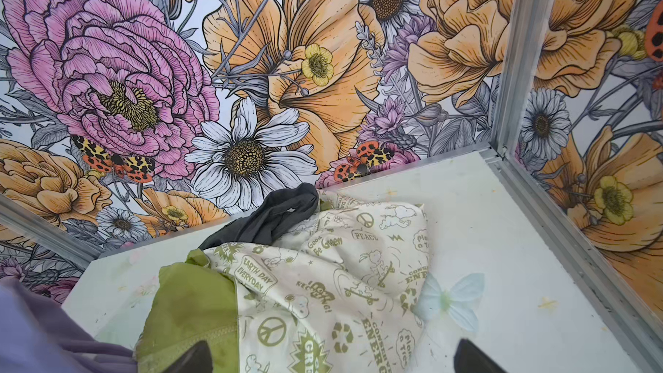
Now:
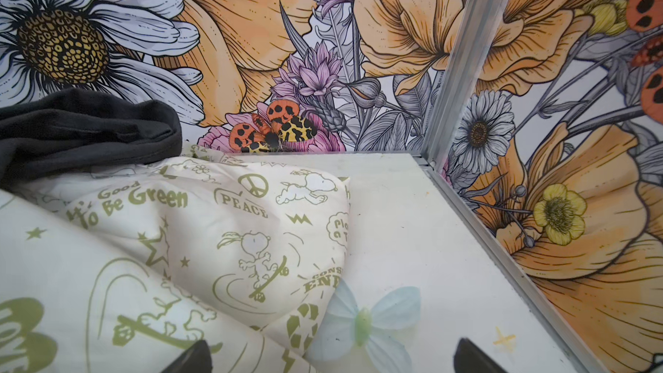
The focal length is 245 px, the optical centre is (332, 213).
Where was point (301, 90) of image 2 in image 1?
[378, 132]
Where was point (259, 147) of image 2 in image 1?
[354, 175]
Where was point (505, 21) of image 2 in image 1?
[551, 29]
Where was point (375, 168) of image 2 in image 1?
[446, 176]
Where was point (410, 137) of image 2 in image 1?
[477, 132]
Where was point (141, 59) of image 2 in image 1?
[280, 150]
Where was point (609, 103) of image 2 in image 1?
[640, 115]
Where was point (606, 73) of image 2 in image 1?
[635, 90]
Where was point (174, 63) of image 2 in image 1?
[297, 145]
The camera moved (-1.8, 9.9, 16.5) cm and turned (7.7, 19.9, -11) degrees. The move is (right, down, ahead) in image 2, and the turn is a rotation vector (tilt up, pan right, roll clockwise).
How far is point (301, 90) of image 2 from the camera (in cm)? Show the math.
In image 1: (378, 132)
Lens distortion: small, but non-square pixels can throw off triangulation
Estimated depth ≈ 39.9 cm
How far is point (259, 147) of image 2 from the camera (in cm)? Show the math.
In image 1: (354, 175)
Lens distortion: small
With the camera's turn undone = (354, 175) rotated by (-7.7, -19.9, 11) degrees = (272, 204)
Disparity in y = 204 - 147 = 57 px
Pixels from centre = 204 - 213 = -9 px
Depth = (focal length * move down - pixels from centre * move ahead) / disparity = (245 * 9.9 - (-9) * 16.5) / 57 = (2425.5 - (-148.5)) / 57 = 2574 / 57 = 45.2 cm
